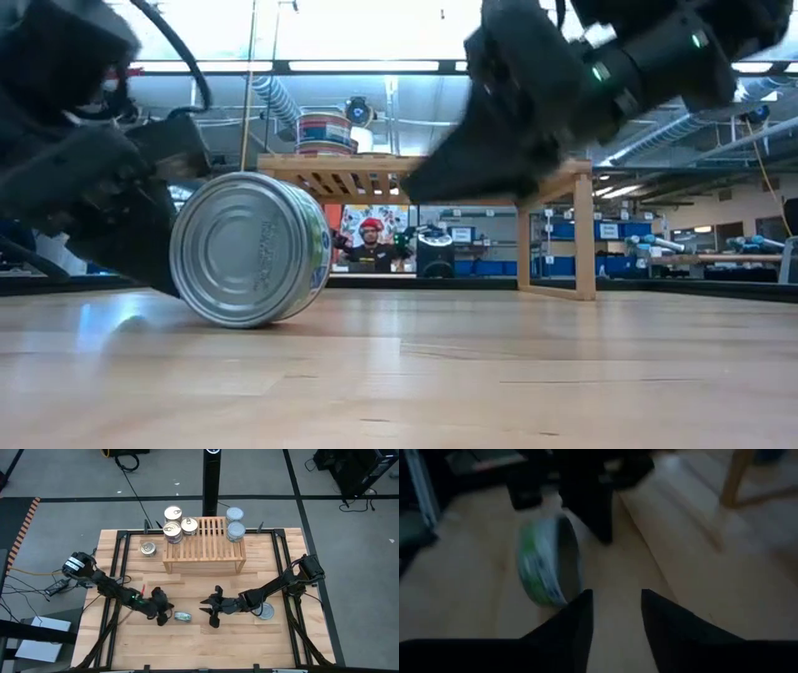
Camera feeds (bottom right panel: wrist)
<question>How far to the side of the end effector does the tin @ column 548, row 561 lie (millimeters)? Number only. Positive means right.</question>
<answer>-49</answer>
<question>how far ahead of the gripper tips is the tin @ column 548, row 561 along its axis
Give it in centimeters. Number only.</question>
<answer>4.6</answer>
